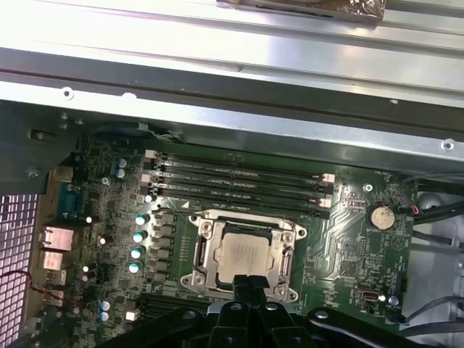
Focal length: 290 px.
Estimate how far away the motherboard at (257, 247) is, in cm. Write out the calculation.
True size ≈ 29.1 cm
Edges: (72, 242), (408, 252)
Size in the image = √((408 − 72)² + (252 − 242)²) = 336 px
Depth = focal length × true size / size in the image = 290 × 29.1 / 336 = 25.1 cm
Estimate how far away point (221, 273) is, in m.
0.25
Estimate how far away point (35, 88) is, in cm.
10.6
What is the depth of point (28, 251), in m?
0.22
